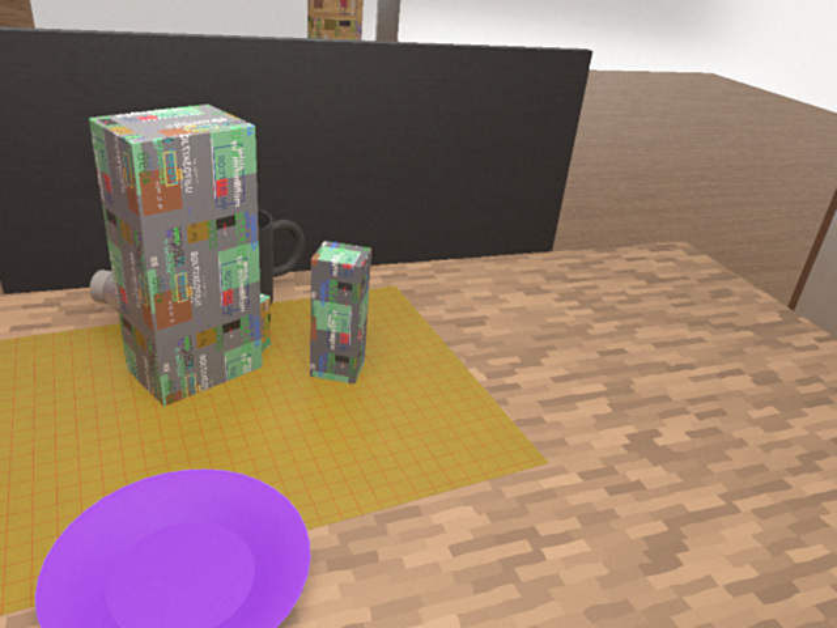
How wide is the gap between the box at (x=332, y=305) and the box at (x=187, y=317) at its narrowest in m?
0.04

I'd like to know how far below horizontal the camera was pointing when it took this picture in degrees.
30

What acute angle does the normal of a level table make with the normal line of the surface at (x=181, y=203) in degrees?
90

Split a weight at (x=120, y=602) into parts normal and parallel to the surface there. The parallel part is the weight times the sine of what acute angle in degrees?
0

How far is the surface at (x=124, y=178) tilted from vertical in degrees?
0

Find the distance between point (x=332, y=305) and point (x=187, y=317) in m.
0.11

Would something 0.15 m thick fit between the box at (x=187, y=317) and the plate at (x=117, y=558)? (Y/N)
N.

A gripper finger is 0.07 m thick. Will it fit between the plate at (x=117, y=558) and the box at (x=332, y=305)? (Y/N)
Y.

